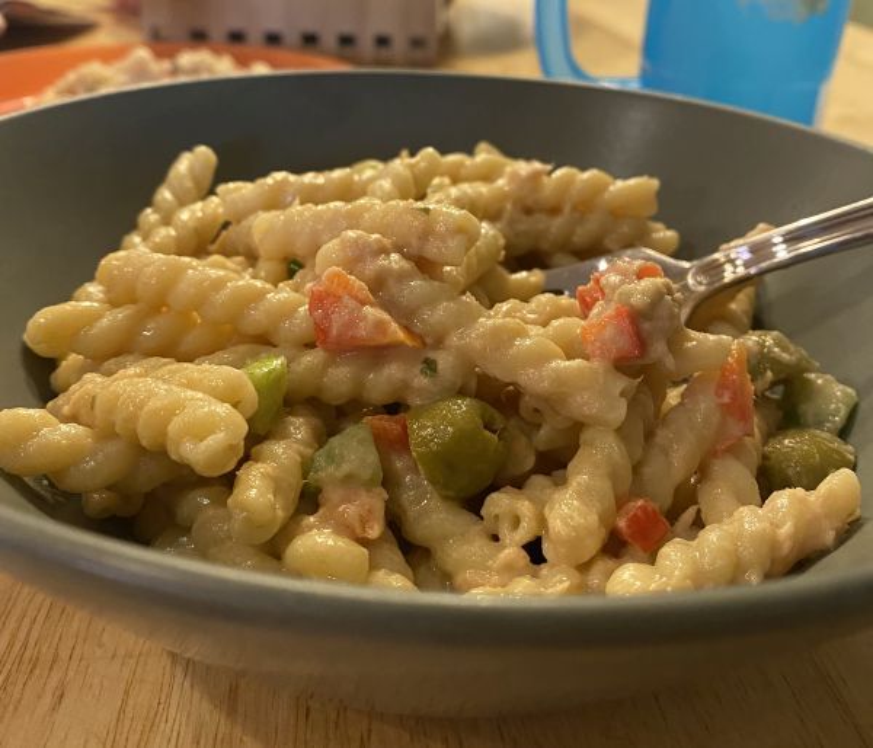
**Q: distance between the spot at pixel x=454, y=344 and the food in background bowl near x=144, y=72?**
28.1 centimetres.

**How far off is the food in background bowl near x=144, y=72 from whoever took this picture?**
55.3 centimetres.

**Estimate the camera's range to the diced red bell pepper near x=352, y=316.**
31.2 centimetres.

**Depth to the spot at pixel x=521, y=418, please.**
32.2 centimetres.

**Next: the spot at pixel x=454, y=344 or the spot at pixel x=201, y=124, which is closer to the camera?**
The spot at pixel x=454, y=344.

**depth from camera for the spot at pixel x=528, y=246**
38.8 centimetres.

